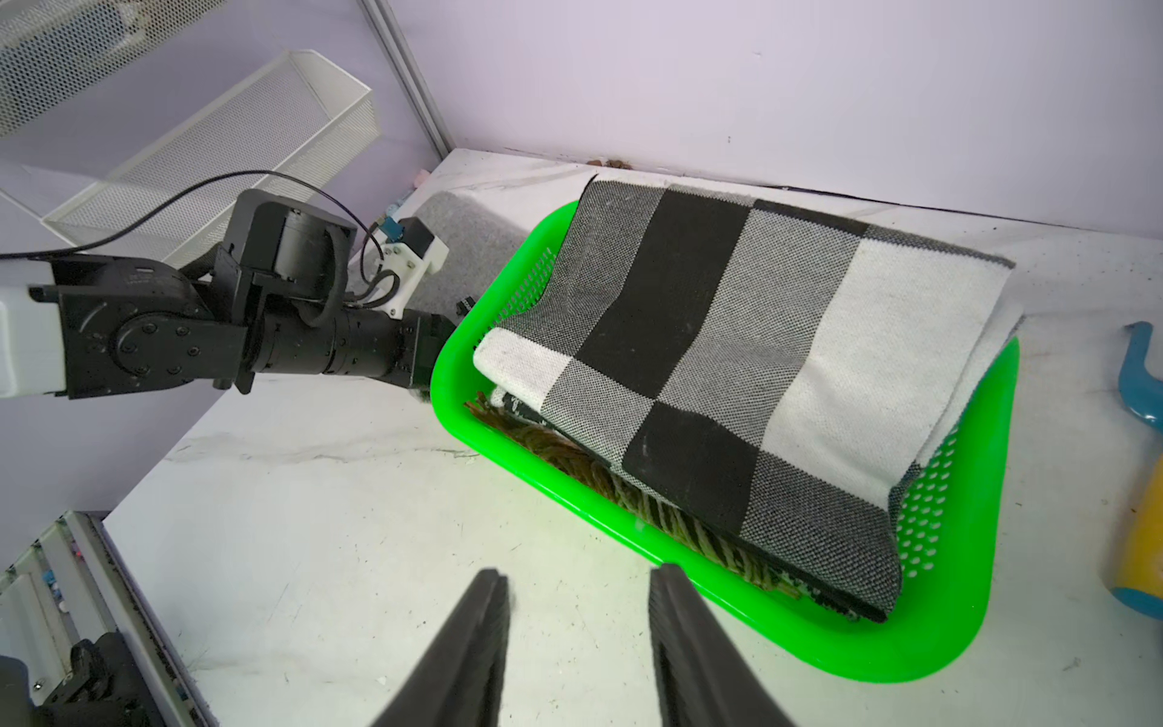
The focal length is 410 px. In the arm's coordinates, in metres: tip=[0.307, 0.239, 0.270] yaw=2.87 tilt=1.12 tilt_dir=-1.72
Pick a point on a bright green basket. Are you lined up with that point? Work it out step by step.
Bright green basket: pixel (912, 643)
Where the gripper would land if lowered straight down: (660, 657)
Offset right in the picture ~ 0.128 m
Offset up in the picture ~ 0.000 m
Picture right, in the arm's axes = (cos(yaw), sin(yaw)) = (cos(2.87), sin(2.87)) = (-0.963, 0.268)
Picture up, in the arm's axes = (-sin(yaw), cos(yaw)) = (-0.268, -0.963)
Move = offset right * picture right + offset up * picture up = 0.128 * (-0.963, 0.268) + 0.000 * (-0.268, -0.963) = (-0.123, 0.034) m
Target = tip + move = (0.307, 0.239) + (-0.123, 0.034) = (0.184, 0.273) m
Length of the move = sqrt((-0.123)**2 + 0.034**2) = 0.128 m
Lined up (within 0.02 m)? 0.128 >= 0.02, so no
